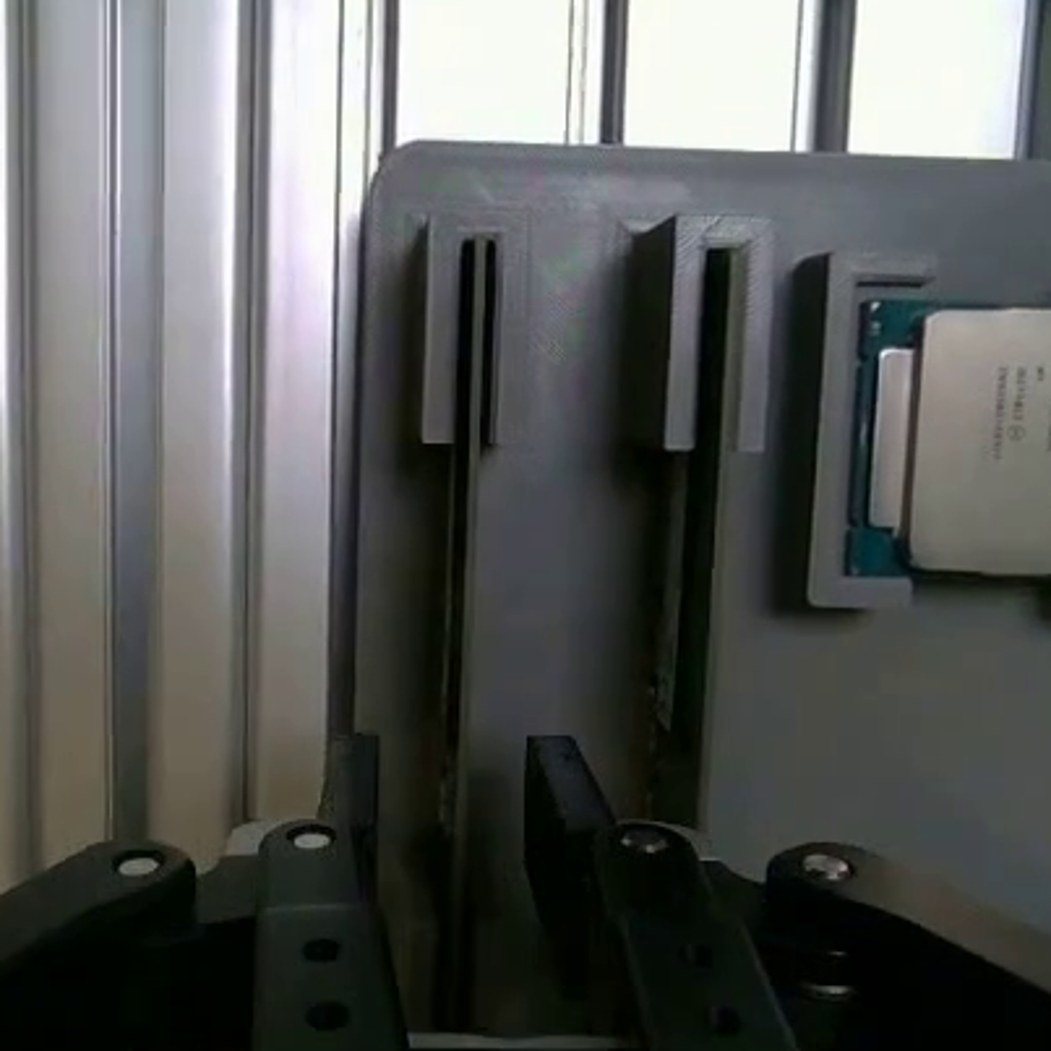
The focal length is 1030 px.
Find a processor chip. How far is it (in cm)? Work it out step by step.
Pixel: (1031, 413)
Edges: (1019, 574), (1038, 309)
Size in pixels = √((1038 − 1019)² + (574 − 309)²) = 266 px
Actual size ≈ 4.2 cm
Depth = focal length × actual size / size in pixels = 1030 × 4.2 / 266 = 16.3 cm
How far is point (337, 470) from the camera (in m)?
0.188
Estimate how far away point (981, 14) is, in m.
0.179
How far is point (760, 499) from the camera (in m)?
0.177
